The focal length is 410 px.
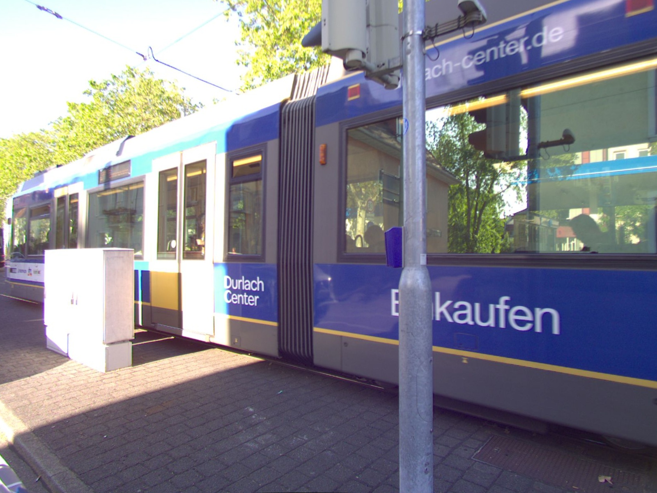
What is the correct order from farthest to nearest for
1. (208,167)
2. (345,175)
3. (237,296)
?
(345,175) > (208,167) > (237,296)

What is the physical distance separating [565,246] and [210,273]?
12.0ft

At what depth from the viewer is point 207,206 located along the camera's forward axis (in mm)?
5102

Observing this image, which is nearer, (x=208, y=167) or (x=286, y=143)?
(x=286, y=143)

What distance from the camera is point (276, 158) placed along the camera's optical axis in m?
4.39

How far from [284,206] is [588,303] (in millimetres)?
2676

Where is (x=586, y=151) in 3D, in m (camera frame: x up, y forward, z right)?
(0.57, 2.62, 1.58)

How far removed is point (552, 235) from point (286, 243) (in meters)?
2.34

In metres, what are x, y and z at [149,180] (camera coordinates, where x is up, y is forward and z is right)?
(0.97, 6.09, -2.74)

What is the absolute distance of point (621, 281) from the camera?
2.47m

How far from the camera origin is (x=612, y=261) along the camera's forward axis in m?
2.49

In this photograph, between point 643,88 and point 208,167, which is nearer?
point 643,88

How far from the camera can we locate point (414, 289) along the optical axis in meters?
3.25

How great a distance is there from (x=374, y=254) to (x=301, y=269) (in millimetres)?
811

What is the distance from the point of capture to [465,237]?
143 inches

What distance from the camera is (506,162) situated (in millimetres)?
2750

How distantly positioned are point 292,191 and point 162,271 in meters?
2.70

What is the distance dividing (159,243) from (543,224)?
4785mm

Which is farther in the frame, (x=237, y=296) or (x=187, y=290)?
(x=187, y=290)

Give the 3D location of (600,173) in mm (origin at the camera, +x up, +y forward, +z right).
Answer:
(420, 2533, 1608)

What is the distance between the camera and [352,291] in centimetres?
360

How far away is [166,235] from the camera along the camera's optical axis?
5657 millimetres

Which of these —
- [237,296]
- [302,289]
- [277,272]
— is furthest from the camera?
[237,296]
